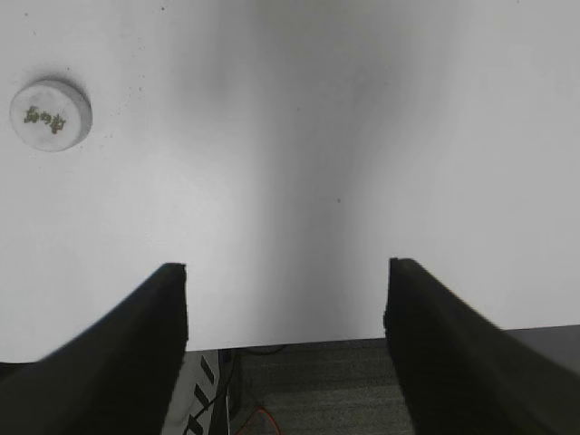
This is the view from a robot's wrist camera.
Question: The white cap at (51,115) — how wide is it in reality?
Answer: 3.0 cm

